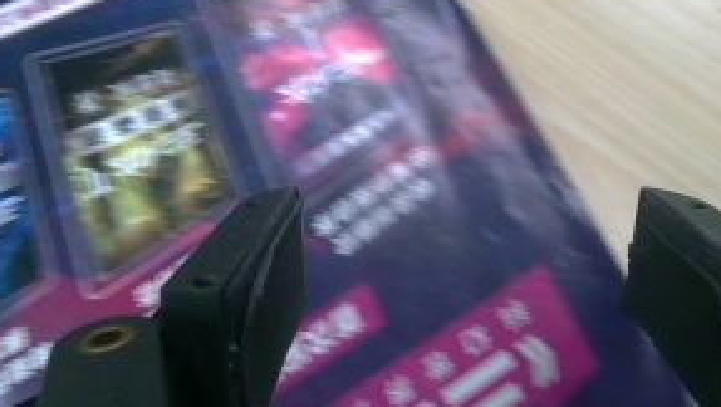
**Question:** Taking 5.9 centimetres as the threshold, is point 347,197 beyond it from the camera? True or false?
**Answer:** true

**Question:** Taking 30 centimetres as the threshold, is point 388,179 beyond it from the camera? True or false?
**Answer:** false

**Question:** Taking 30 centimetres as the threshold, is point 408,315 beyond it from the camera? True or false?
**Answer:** false

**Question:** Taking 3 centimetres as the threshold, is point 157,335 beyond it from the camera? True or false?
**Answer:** true

